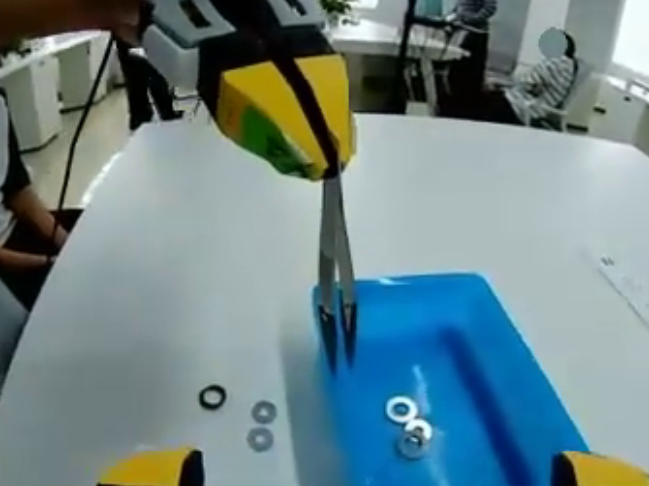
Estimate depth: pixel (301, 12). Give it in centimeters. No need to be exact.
16 centimetres.
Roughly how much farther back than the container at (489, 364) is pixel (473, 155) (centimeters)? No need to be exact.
37 centimetres.
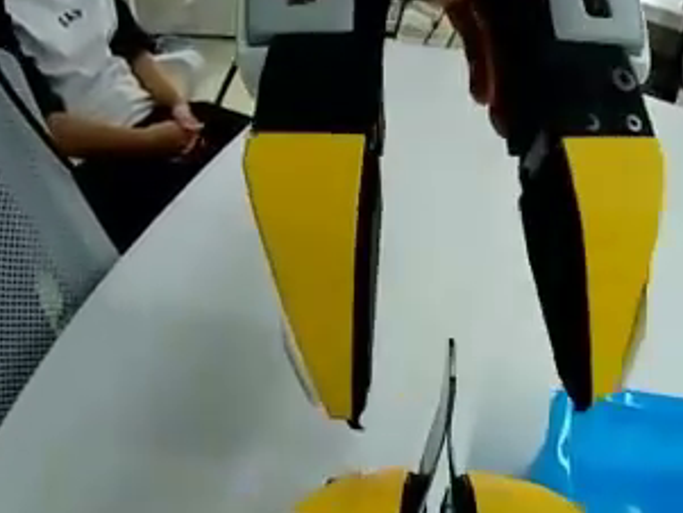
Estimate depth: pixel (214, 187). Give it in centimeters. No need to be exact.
35 centimetres.
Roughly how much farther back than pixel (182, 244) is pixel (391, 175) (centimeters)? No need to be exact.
6 centimetres.
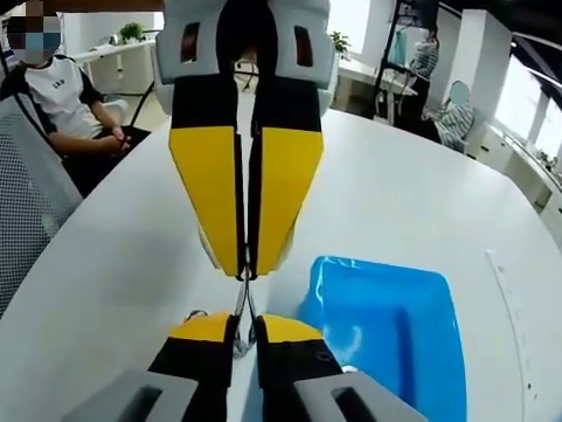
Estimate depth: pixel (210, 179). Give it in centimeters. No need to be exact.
7 centimetres.
